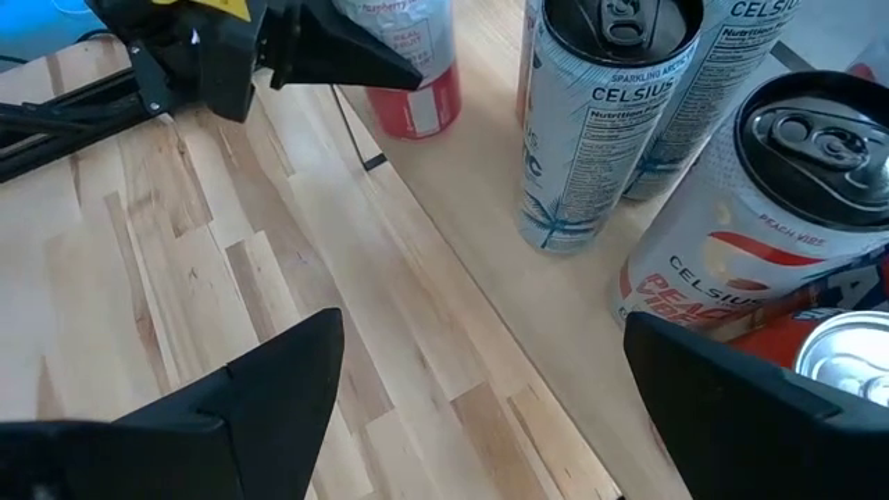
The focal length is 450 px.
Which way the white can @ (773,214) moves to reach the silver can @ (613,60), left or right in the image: left.
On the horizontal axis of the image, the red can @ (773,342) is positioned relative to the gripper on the right.
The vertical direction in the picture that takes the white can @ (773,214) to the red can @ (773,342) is down.
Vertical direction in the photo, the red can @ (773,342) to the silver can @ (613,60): up.
